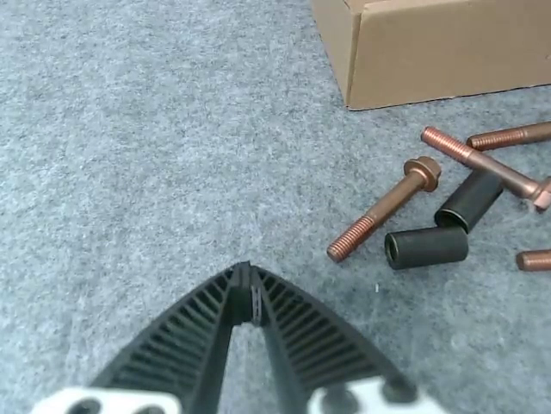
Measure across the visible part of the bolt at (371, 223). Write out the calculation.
True size ≈ 7.5 cm
Edges: (334, 261), (434, 161)
Size in pixels = √((434 − 334)² + (261 − 161)²) = 141 px
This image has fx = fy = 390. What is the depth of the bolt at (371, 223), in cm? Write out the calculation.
Distance from the camera = focal length × true size / size in pixels = 390 × 7.5 / 141 = 20.7 cm
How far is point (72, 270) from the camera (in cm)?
19.7
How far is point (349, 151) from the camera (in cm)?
22.9
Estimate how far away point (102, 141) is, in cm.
24.2
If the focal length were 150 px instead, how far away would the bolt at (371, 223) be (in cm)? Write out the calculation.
Distance from the camera = focal length × true size / size in pixels = 150 × 7.5 / 141 = 8.0 cm
